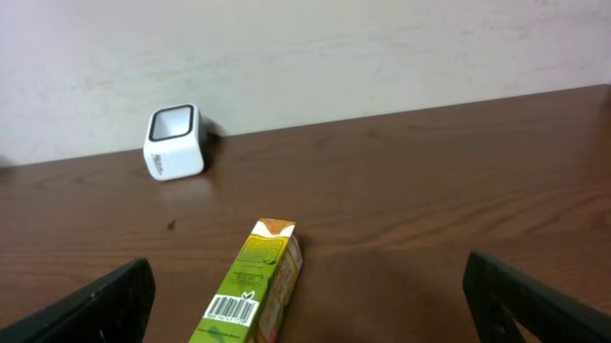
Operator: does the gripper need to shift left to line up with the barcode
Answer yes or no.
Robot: yes
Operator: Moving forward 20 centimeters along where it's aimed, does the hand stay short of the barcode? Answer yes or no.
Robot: no
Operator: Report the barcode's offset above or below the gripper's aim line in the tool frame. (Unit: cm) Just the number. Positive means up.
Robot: -10.9
